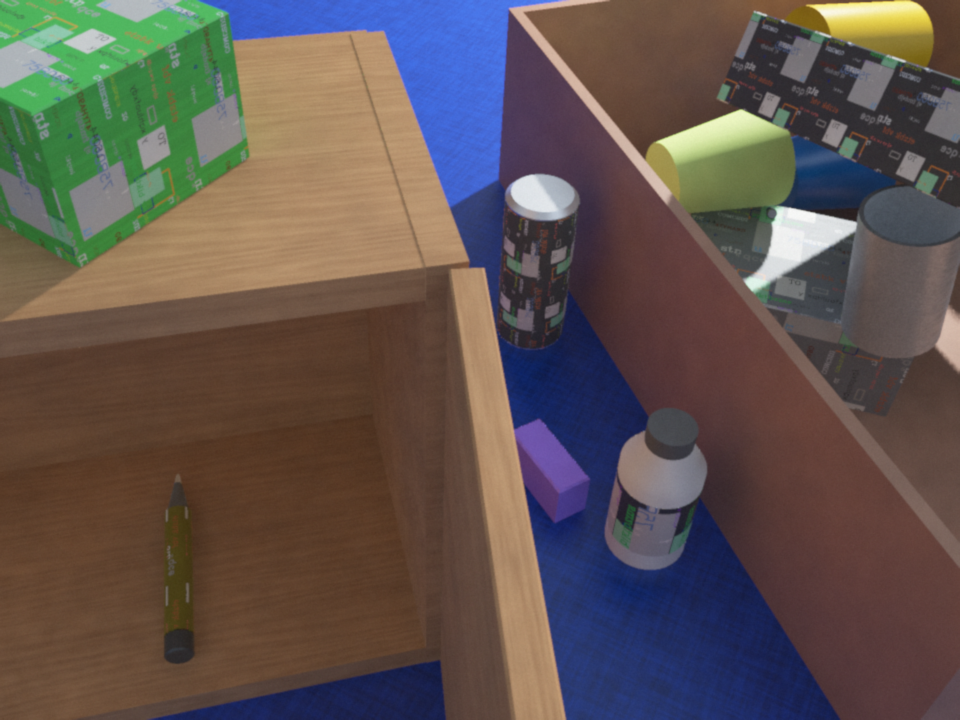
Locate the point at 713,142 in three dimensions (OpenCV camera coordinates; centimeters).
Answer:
(17.3, -16.2, 75.0)

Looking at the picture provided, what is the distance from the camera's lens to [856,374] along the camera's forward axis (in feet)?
2.41

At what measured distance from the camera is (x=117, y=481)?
66.8 centimetres

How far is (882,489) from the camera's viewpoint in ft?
1.65

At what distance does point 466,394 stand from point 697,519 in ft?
1.27

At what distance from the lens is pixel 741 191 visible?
0.76 meters

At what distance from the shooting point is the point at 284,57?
1.627 feet

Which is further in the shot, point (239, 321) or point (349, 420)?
point (349, 420)

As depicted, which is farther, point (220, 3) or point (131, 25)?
point (220, 3)

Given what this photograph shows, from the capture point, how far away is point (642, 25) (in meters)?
0.88

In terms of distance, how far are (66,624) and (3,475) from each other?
0.429 ft

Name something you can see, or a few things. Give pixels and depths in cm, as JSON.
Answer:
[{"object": "can", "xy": [536, 260], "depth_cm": 72.6}, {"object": "block", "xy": [550, 471], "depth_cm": 66.5}]

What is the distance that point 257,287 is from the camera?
1.231 feet

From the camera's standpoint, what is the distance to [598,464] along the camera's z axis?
2.348 feet

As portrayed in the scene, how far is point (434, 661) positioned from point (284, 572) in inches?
4.23

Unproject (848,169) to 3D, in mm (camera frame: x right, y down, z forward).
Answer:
(319, -165, 875)

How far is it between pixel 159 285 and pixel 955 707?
1.458 feet

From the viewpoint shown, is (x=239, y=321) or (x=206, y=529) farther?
(x=206, y=529)
